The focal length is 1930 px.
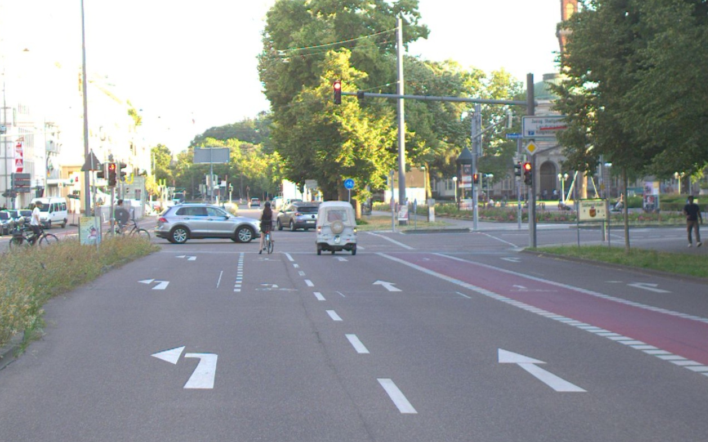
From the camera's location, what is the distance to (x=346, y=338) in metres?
21.5

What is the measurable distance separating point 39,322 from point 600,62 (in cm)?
3658

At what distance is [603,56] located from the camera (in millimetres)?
56129

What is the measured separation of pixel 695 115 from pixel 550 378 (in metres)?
29.2

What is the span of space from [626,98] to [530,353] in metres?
36.7

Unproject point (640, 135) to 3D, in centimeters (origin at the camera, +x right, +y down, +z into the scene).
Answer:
(812, -240, 5514)

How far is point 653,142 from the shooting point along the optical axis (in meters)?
55.1

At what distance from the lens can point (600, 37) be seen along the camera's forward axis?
5677cm

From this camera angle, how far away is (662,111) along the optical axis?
181 feet

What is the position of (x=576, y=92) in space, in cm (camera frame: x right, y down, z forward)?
(654, -375, 5709)

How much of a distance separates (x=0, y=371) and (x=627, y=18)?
42.2 m

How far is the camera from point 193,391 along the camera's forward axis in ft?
50.5

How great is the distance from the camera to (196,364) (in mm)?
18007

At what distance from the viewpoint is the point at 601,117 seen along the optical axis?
5657 cm

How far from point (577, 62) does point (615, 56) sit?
1.24 meters

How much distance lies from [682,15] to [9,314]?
30.8 metres

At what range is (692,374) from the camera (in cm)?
1774

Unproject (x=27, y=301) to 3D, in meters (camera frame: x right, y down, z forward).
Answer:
(-3.35, 0.82, 19.75)
